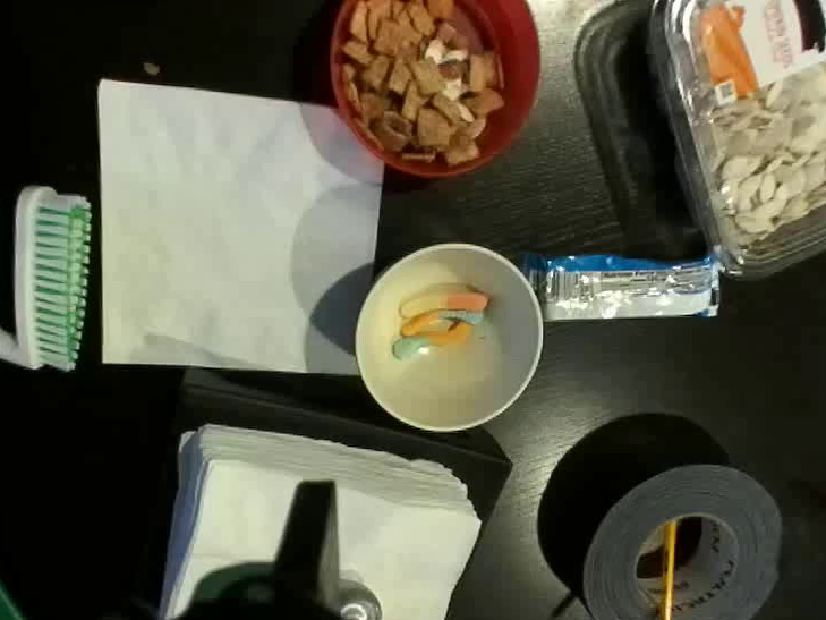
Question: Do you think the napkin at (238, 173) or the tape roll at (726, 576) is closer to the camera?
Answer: The napkin, I think.

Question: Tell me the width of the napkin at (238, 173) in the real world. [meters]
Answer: Around 0.167 metres, I'd say.

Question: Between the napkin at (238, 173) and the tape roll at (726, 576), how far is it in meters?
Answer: Looks like 0.448 metres.

